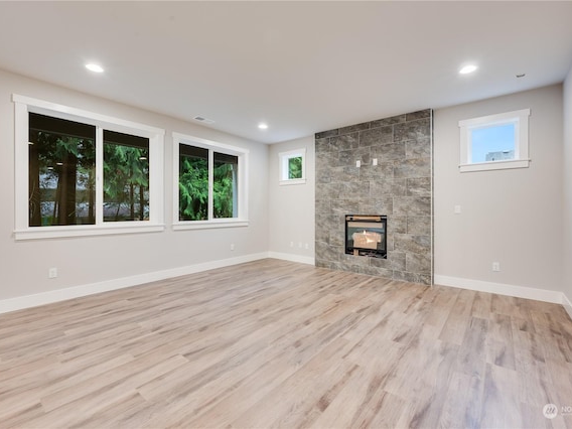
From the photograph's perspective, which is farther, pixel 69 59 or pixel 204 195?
pixel 204 195

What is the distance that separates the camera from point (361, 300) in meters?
3.51

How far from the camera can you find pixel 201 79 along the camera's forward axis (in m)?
3.28

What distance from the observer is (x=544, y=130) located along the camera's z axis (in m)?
3.37

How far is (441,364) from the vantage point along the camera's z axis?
2.04 meters

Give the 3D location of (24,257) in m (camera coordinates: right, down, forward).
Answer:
(-3.11, 0.51, 3.33)

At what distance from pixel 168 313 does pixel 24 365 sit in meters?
1.18

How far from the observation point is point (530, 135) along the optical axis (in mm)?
3455

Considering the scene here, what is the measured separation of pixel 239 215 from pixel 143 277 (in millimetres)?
2375

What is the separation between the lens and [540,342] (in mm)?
2328

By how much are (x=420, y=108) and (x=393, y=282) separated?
2.82 metres

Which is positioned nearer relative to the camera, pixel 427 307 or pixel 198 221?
pixel 427 307

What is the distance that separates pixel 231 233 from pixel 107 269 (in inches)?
90.8

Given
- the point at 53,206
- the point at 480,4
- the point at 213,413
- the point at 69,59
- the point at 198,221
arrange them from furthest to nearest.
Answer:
the point at 198,221
the point at 53,206
the point at 69,59
the point at 480,4
the point at 213,413

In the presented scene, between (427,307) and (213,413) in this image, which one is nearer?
(213,413)

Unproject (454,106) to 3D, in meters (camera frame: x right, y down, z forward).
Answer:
(2.59, -1.66, 4.04)

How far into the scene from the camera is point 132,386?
6.05ft

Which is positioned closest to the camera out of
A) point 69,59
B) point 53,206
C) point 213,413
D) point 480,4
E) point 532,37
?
point 213,413

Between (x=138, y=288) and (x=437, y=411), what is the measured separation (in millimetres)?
3983

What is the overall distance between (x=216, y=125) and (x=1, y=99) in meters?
2.75

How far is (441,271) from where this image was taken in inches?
164

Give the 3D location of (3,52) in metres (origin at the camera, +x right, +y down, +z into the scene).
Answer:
(-2.84, -1.63, 2.81)

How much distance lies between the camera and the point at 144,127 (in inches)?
172
